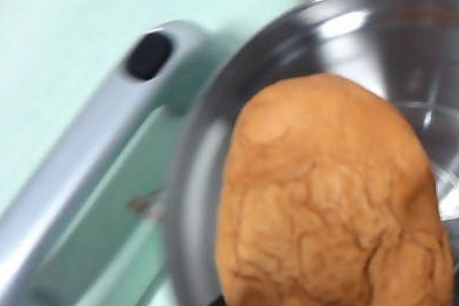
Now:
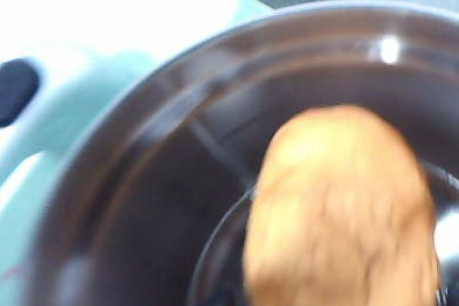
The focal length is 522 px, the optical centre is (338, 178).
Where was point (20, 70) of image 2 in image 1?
[158, 39]
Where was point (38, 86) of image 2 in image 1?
[171, 51]
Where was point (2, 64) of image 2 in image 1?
[144, 35]
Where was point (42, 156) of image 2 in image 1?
[162, 110]
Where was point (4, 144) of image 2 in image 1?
[149, 91]
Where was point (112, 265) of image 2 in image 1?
hidden
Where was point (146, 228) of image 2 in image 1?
hidden
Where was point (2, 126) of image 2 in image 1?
[148, 78]
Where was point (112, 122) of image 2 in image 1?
[231, 67]
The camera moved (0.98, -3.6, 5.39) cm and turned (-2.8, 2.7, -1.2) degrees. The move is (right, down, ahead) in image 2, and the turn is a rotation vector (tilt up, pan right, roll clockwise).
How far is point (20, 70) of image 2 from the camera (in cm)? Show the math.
Same point in image 1: (158, 39)
Lens distortion: small
With the camera's turn undone = (158, 39) rotated by (2.8, -2.7, 1.2) degrees = (130, 4)
Shift in x = 130 - 20 = 110 px
Pixels from centre = 130 - 338 = -208 px
Depth = (focal length * move right - pixels from centre * move ahead) / shift = (522 * 0.98 - (-208) * 5.39) / 110 = (511.56 - (-1121.12)) / 110 = 1632.68 / 110 = 14.8 cm
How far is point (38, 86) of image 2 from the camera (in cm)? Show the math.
Same point in image 1: (171, 51)
Lens distortion: small
With the camera's turn undone = (171, 51) rotated by (2.8, -2.7, 1.2) degrees = (144, 17)
Shift in x = 144 - 38 = 106 px
Pixels from centre = 144 - 338 = -194 px
Depth = (focal length * move right - pixels from centre * move ahead) / shift = (522 * 0.98 - (-194) * 5.39) / 106 = (511.56 - (-1045.66)) / 106 = 1557.22 / 106 = 14.7 cm
